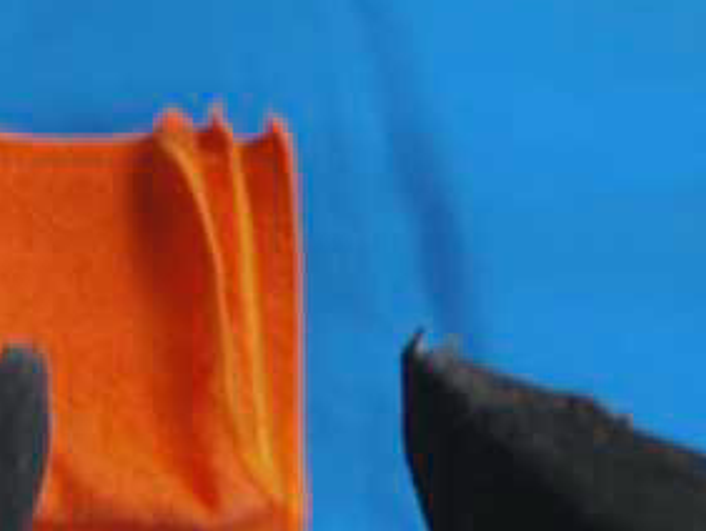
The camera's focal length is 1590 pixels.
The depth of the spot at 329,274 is 18.6 inches.
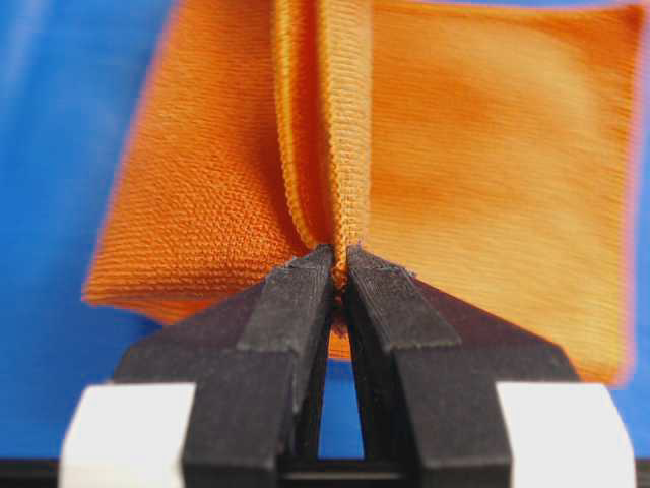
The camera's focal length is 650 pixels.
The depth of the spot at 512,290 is 8.3 inches.
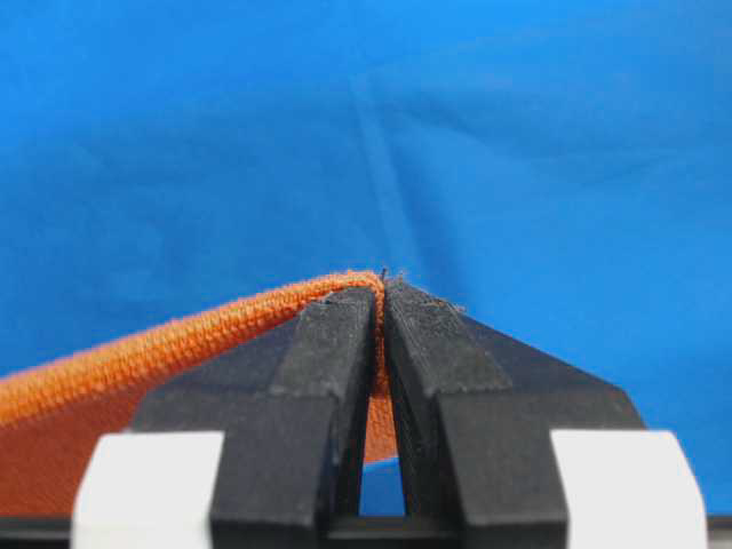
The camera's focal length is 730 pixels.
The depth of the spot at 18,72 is 14.9 inches.
